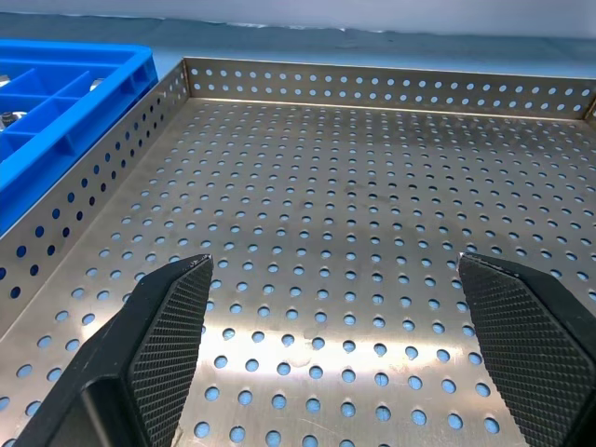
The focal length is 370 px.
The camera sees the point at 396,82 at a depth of 400 millimetres.
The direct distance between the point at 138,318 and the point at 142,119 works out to 306 millimetres.
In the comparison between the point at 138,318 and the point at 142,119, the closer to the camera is the point at 138,318.
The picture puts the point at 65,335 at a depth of 202 millimetres.
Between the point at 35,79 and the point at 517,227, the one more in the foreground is the point at 517,227.
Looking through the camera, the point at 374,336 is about 201 millimetres away.
